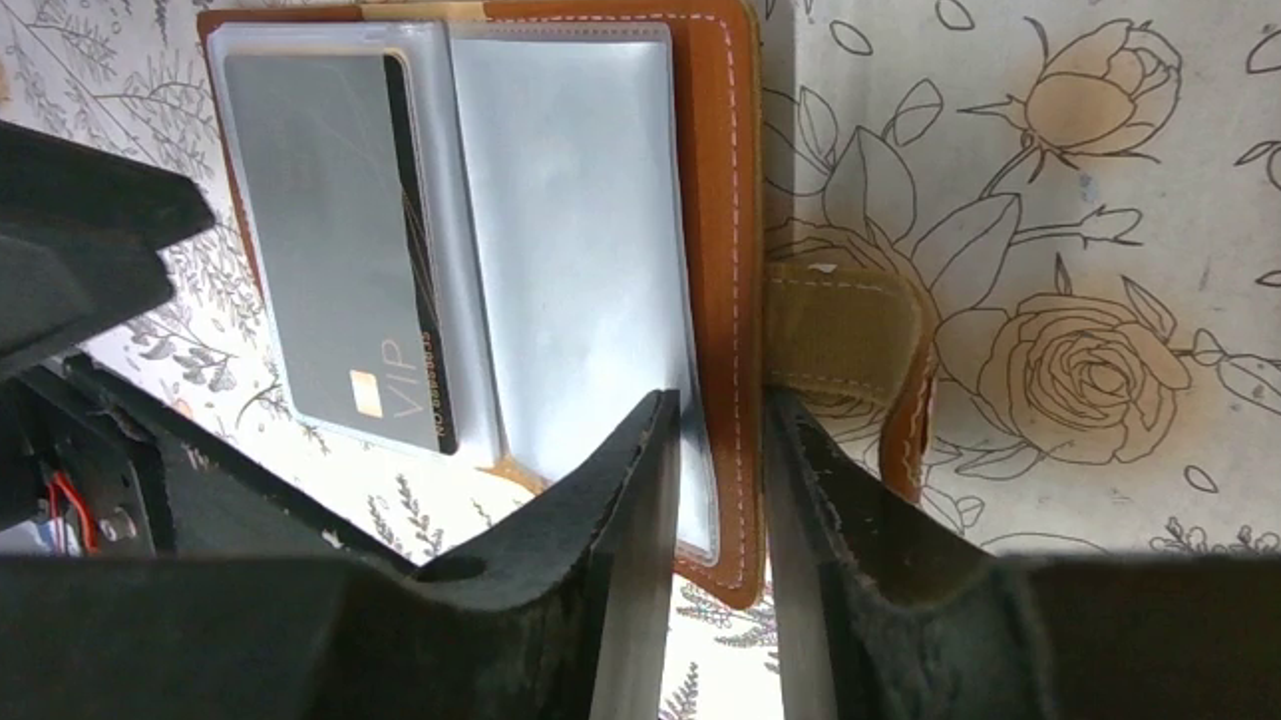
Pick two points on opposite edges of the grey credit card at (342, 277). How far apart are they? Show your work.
Real span ~ 8.8 cm
Edge pixels: (311, 52), (365, 434)
Apparent span = sqrt((365 - 311)**2 + (434 - 52)**2) = 386 px
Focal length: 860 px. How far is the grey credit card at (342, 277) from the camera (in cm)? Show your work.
Distance from the camera = focal length * real span / apparent span = 860 * 8.8 / 386 = 19.6 cm
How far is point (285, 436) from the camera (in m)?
0.26
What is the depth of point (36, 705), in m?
0.03
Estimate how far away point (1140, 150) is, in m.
0.11
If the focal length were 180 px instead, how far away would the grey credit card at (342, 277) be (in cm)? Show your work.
Distance from the camera = focal length * real span / apparent span = 180 * 8.8 / 386 = 4.1 cm
